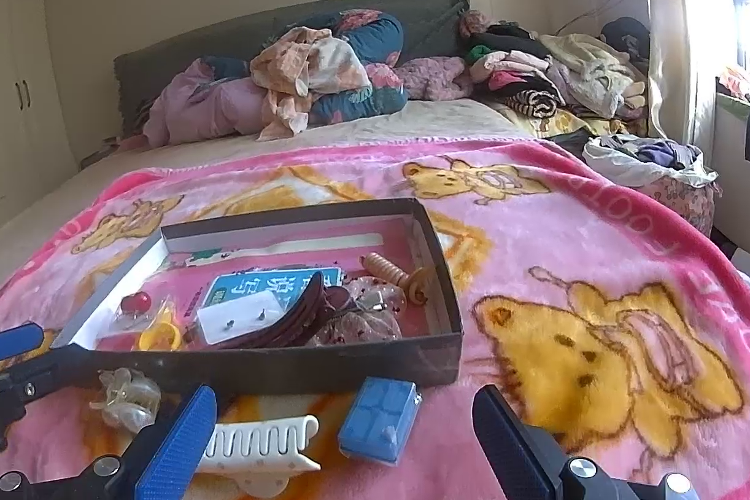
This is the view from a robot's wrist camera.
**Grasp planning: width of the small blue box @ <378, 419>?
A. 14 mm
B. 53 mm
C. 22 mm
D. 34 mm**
D.

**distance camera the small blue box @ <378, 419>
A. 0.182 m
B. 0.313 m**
A.

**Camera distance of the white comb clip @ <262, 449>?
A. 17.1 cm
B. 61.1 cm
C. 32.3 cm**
A.

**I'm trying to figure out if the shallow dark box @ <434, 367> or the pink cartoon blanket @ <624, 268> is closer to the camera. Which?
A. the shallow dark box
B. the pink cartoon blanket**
A.

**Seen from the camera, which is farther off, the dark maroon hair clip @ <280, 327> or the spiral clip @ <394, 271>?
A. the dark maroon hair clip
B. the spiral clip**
B.

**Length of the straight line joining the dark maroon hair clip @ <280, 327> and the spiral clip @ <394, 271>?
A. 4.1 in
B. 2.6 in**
A.

